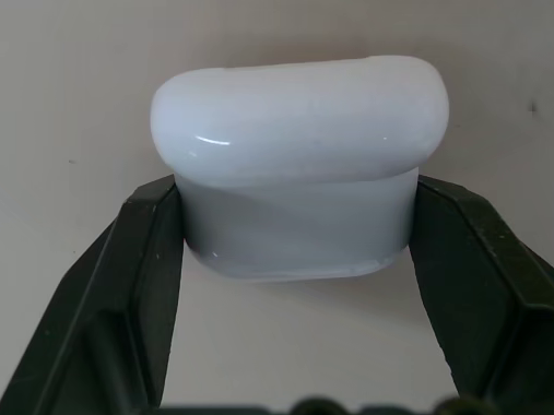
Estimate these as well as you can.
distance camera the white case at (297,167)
75 millimeters
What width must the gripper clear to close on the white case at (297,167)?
47 millimeters
